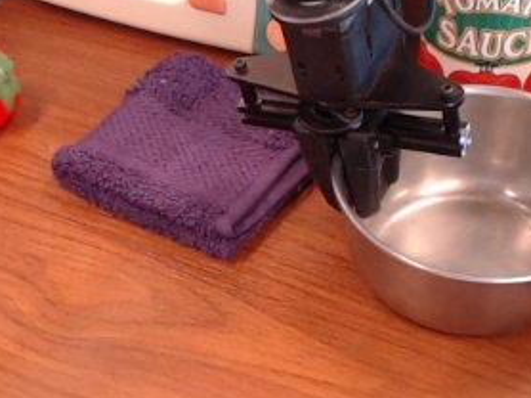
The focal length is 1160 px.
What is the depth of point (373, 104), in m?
0.451
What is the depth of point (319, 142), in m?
0.477
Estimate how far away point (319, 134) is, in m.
0.474
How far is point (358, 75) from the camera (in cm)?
44.6
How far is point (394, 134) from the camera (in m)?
0.466
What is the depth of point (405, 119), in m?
0.466
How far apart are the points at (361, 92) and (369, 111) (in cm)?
1.2
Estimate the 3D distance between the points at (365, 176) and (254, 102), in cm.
5.9
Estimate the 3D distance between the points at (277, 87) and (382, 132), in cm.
4.7
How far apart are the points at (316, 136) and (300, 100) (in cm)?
1.7
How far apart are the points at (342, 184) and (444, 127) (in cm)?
6.5
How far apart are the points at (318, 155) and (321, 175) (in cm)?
1.2
